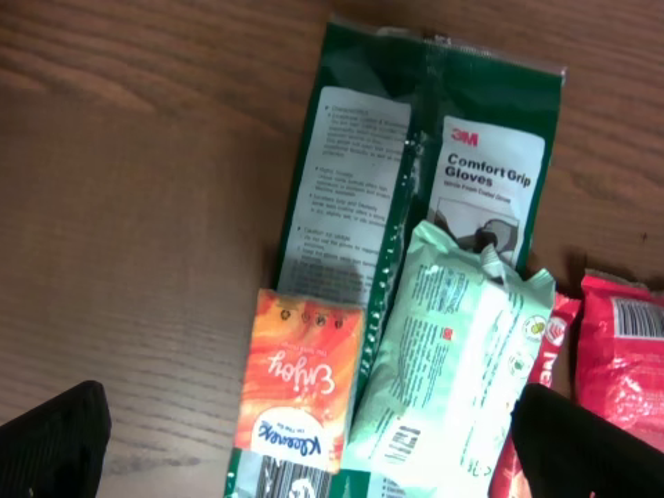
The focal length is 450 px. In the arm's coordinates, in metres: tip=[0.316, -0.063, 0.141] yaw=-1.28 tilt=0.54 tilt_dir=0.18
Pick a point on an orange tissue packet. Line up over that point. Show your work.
Orange tissue packet: at (296, 403)
Spot straight below the gripper: (288, 343)
Error right in the picture ≈ 0.005 m
Error up in the picture ≈ -0.026 m
Picture right, in the arm's axes = (cos(yaw), sin(yaw)) = (cos(-1.28), sin(-1.28)) = (0.287, -0.958)
Picture up, in the arm's axes = (-sin(yaw), cos(yaw)) = (0.958, 0.287)
Move = error right × picture right + error up × picture up = 0.005 × (0.287, -0.958) + (-0.026) × (0.958, 0.287) = (-0.023, -0.012) m
Target = tip + move = (0.316, -0.063) + (-0.023, -0.012) = (0.293, -0.075) m
Distance to move = √((-0.023)² + (-0.012)²) = 0.026 m
Already lined up (within 0.02 m)? 0.026 ≥ 0.02, so no
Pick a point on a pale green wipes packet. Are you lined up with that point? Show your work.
Pale green wipes packet: at (468, 317)
Spot straight below the gripper: (288, 343)
Error right in the picture ≈ 0.085 m
Error up in the picture ≈ 0.012 m
Picture right, in the arm's axes = (cos(yaw), sin(yaw)) = (cos(-1.28), sin(-1.28)) = (0.287, -0.958)
Picture up, in the arm's axes = (-sin(yaw), cos(yaw)) = (0.958, 0.287)
Move = error right × picture right + error up × picture up = 0.085 × (0.287, -0.958) + 0.012 × (0.958, 0.287) = (0.036, -0.078) m
Target = tip + move = (0.316, -0.063) + (0.036, -0.078) = (0.352, -0.141) m
Distance to move = √(0.036² + (-0.078)²) = 0.086 m
Lined up (within 0.02 m)? 0.086 ≥ 0.02, so no
